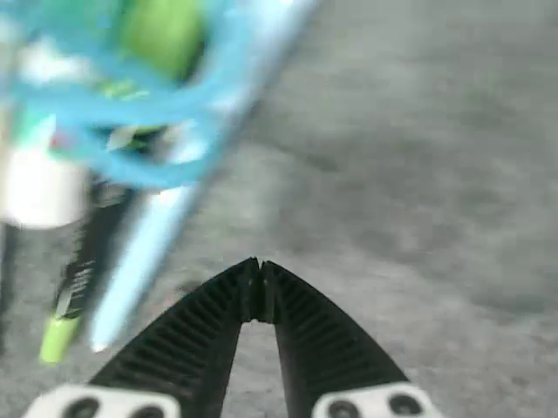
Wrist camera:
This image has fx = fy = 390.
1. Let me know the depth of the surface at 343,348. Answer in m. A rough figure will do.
The surface at 343,348 sits about 0.09 meters away.
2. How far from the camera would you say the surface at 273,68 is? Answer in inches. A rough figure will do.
It's 4 inches away.
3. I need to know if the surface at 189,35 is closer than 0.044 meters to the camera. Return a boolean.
False
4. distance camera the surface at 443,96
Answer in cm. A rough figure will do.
Roughly 11 centimeters.
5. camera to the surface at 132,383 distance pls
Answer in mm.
The camera is 80 millimeters from the surface at 132,383.
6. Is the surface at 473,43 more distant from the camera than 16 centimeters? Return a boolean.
False
